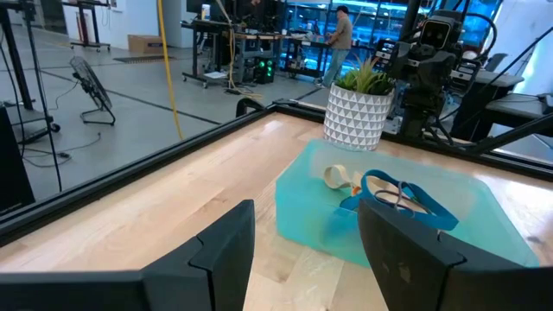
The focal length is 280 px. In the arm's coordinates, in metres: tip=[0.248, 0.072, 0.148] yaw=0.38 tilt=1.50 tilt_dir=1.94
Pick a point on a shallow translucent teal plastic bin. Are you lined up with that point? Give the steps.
Shallow translucent teal plastic bin: pixel (315, 224)
Where the gripper would land if it went straight down: below the image
Error right in the image: about 0.046 m
Error up in the image: about 0.155 m
Image right, in the arm's axes = (cos(yaw), sin(yaw)) = (cos(0.38), sin(0.38)) = (0.929, 0.371)
Image up, in the arm's axes = (-sin(yaw), cos(yaw)) = (-0.371, 0.929)
Move = error right * image right + error up * image up = 0.046 * (0.929, 0.371) + 0.155 * (-0.371, 0.929) = (-0.015, 0.161) m
Target = tip + move = (0.248, 0.072) + (-0.015, 0.161) = (0.233, 0.233) m
Distance to move = sqrt((-0.015)^2 + 0.161^2) = 0.162 m
Lined up (within 0.02 m)? 0.162 >= 0.02, so no
